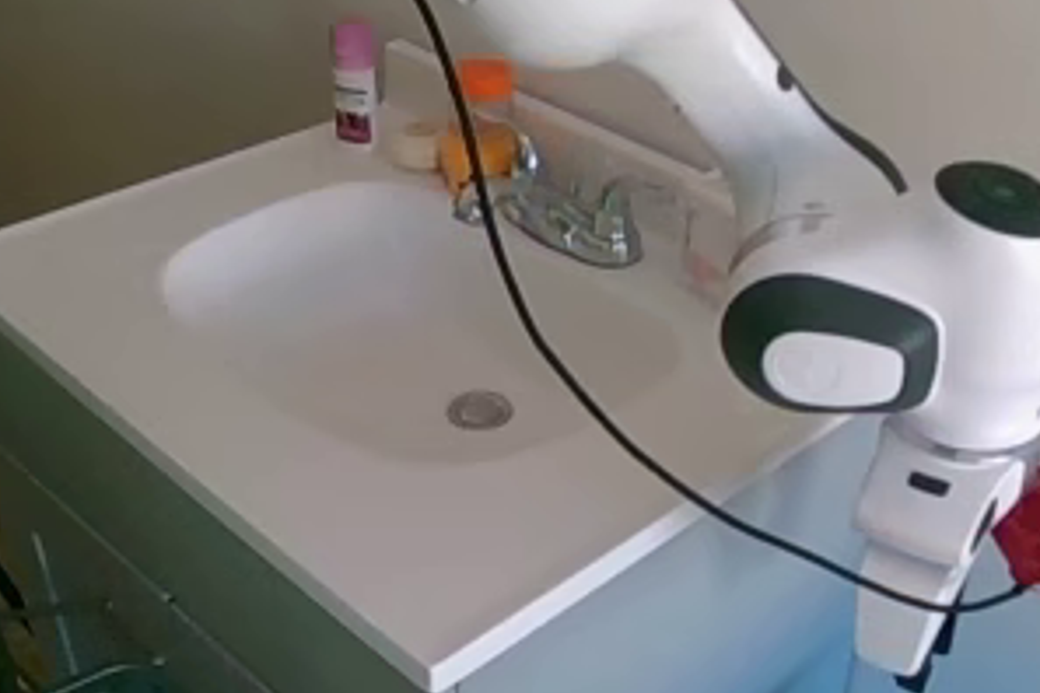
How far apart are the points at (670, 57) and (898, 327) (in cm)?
18.1
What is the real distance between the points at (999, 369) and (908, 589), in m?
0.123
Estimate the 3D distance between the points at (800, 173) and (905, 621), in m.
0.242
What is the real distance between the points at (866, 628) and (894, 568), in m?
0.042
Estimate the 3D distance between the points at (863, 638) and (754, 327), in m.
0.188
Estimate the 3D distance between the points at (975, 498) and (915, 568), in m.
0.047
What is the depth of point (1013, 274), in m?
0.643
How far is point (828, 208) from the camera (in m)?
0.699
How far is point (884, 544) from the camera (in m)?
0.715
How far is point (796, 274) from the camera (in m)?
0.658
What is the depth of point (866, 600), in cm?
72.2
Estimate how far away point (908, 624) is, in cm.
71.5
